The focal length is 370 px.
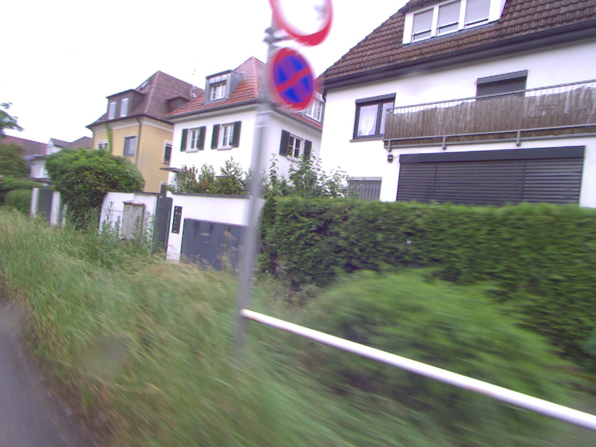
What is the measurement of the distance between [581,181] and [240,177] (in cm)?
1473

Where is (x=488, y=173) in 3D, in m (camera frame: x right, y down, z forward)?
(4.76, -1.20, 8.92)

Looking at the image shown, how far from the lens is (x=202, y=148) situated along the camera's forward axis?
2165 cm

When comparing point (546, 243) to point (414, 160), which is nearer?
point (546, 243)

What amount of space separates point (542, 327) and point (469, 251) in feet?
3.96

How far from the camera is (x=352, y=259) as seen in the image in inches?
247

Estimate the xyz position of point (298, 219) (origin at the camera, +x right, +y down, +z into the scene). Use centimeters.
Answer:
(2, -6, 714)

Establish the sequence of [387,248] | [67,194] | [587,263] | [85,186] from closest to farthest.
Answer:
[587,263] < [387,248] < [85,186] < [67,194]

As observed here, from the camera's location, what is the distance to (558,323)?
4165 millimetres

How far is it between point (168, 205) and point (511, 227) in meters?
9.08

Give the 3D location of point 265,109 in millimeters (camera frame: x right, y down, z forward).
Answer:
(-206, -700, 2384)

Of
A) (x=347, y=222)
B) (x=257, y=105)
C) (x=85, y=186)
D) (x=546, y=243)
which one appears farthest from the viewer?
(x=85, y=186)

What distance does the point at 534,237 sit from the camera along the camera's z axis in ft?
14.3

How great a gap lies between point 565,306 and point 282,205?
4.87 m

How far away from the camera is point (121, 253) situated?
4519 mm

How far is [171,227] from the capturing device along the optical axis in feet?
34.6

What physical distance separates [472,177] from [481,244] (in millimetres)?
5085

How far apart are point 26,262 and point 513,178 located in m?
9.43

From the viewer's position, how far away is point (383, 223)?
5763 mm

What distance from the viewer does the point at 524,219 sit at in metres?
4.50

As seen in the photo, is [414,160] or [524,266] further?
[414,160]

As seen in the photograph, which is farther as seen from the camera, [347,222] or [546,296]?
[347,222]

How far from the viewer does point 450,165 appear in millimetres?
9594
